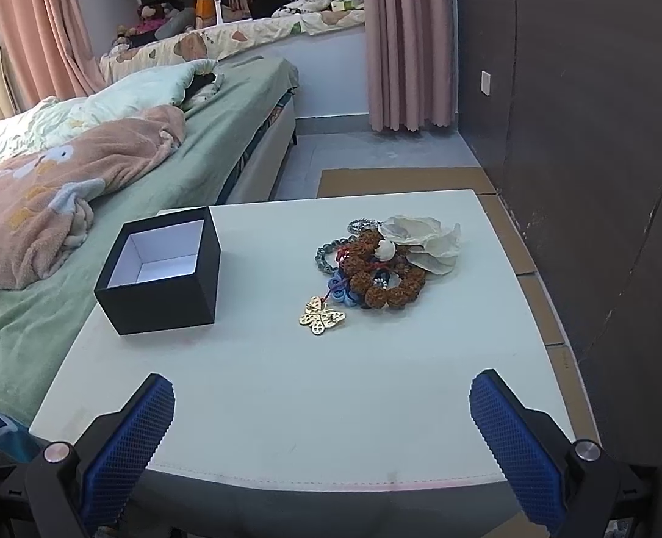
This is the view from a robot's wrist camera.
| sensor-to-gold butterfly charm near [322, 318] distance | 13.0 in |
| sensor-to-spot at pixel [63, 89] distance | 64.6 in |
| sensor-to-spot at pixel [313, 330] distance | 12.6 in |
| sensor-to-spot at pixel [538, 3] distance | 28.1 in |
| sensor-to-spot at pixel [186, 480] distance | 8.9 in |
| sensor-to-spot at pixel [30, 415] distance | 10.1 in |
| the spot at pixel [32, 279] camera distance | 16.4 in |
